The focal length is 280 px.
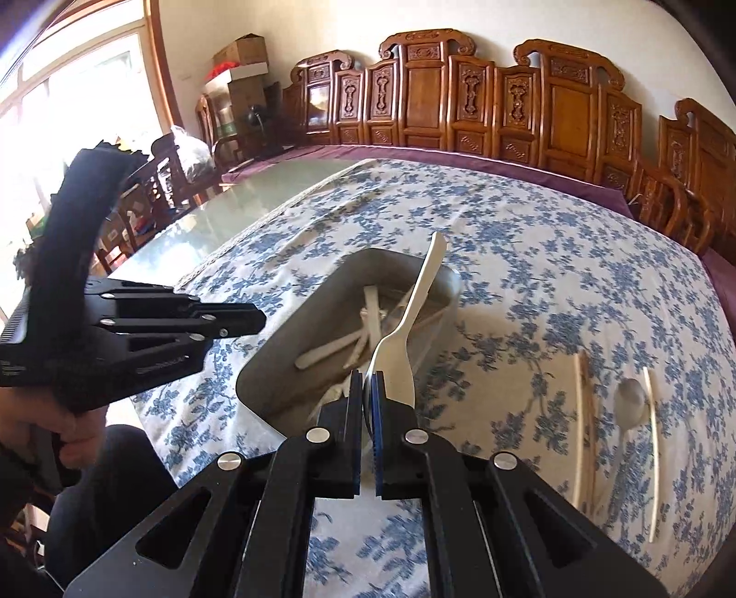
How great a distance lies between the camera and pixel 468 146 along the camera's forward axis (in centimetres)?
109.4

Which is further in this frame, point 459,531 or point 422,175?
point 422,175

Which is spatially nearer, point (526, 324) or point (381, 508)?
point (381, 508)

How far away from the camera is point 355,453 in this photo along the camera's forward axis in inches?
2.98

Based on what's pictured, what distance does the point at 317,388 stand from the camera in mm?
252

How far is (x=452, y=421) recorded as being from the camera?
0.701 feet

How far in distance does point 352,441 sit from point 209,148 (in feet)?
6.725

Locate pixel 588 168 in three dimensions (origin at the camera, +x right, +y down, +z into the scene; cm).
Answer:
(93.7, -60.1, 80.6)

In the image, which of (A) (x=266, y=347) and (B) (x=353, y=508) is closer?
(B) (x=353, y=508)

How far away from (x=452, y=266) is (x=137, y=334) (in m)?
0.342

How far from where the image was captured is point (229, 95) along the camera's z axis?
129.8cm

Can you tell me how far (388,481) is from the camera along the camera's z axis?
6.5cm

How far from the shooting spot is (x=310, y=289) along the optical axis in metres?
0.357

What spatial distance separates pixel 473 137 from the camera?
1.060 meters

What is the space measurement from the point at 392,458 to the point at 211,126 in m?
2.115

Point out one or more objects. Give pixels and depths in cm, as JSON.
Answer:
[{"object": "white utensil", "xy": [416, 299], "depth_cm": 16.6}]

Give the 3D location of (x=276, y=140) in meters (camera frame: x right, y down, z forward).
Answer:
(-0.615, -1.163, 1.615)

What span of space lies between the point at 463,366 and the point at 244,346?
0.231m
